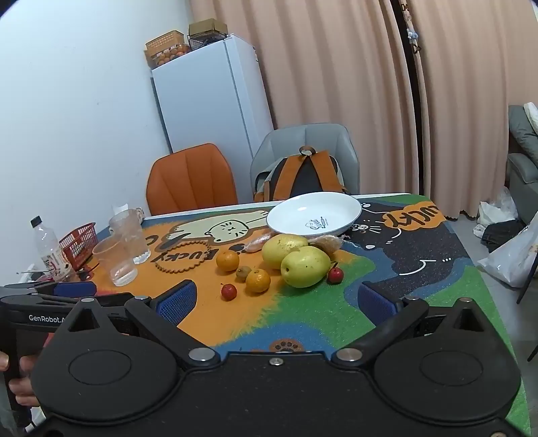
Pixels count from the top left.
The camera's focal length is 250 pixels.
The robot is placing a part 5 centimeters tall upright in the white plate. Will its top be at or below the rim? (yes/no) no
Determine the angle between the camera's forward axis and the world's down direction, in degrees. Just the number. 65
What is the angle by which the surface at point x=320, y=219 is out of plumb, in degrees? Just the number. 87
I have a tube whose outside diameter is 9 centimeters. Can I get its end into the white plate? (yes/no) yes
